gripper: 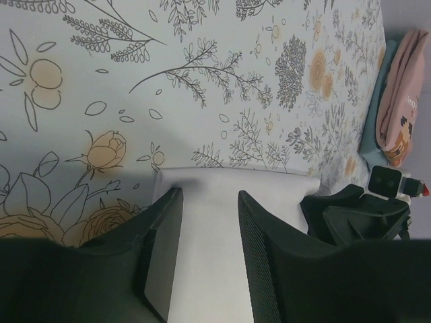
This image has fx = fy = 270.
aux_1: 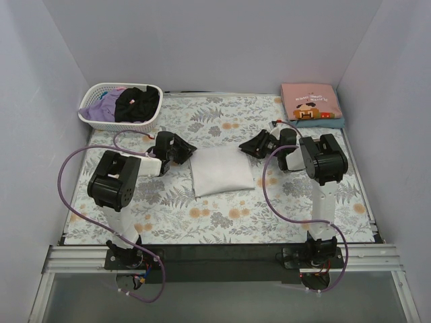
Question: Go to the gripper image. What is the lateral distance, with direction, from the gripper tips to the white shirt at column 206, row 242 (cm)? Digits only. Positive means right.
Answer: -0.2

